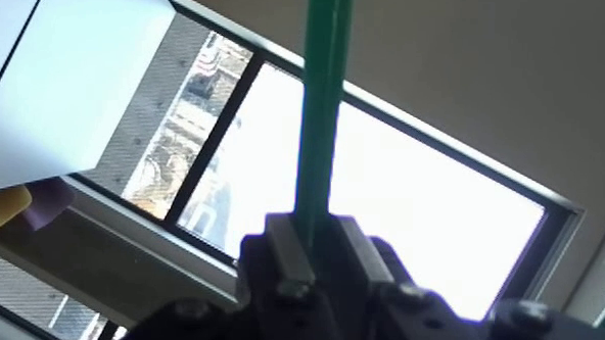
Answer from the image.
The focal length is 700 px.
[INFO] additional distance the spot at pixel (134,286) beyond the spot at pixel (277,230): 2.90 m
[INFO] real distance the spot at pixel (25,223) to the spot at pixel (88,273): 0.83 m
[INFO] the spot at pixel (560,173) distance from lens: 3.39 m
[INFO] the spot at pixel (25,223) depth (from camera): 2.26 m
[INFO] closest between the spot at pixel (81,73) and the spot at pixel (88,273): the spot at pixel (81,73)
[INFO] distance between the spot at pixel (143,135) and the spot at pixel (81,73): 1.51 m
